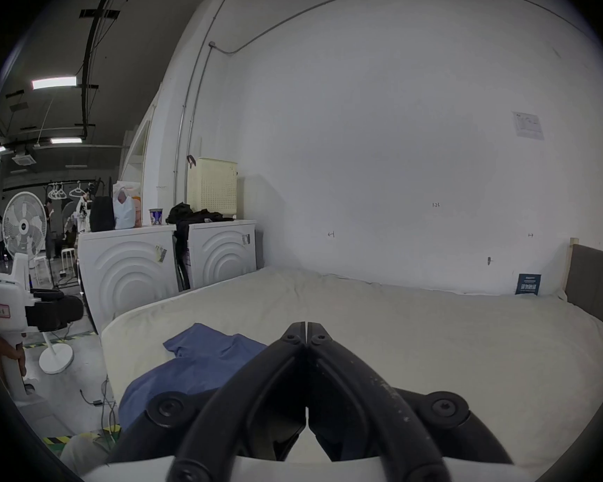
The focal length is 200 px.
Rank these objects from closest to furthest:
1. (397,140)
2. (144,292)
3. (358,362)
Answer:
(358,362), (144,292), (397,140)

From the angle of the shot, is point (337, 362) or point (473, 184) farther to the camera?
point (473, 184)

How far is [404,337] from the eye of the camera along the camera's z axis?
526 mm

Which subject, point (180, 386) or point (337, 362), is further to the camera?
point (180, 386)

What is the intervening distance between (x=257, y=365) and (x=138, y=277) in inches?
44.41

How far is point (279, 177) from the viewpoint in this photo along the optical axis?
149.9cm

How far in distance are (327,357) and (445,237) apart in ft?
3.677

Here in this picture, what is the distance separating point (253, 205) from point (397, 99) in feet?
4.540

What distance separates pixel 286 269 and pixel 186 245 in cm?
66.8

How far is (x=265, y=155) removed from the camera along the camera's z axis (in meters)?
1.561

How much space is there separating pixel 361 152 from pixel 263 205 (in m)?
0.899

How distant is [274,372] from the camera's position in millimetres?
64

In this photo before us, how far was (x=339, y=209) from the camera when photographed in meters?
1.237

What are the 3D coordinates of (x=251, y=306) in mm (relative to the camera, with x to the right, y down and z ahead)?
(-209, 273, 789)

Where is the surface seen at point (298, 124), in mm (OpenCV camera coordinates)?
(-34, -888, 1341)

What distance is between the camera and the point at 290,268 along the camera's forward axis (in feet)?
4.437

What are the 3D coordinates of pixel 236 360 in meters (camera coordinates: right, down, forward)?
(-0.177, 0.321, 0.457)

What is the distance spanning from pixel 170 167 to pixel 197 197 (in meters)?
0.723

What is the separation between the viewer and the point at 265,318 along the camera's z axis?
0.692 metres

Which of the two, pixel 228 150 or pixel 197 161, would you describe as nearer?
pixel 197 161

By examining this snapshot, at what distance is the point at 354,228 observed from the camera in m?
1.193

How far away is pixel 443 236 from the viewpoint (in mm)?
894

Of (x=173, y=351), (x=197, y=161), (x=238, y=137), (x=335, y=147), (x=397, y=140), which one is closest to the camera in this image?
(x=173, y=351)
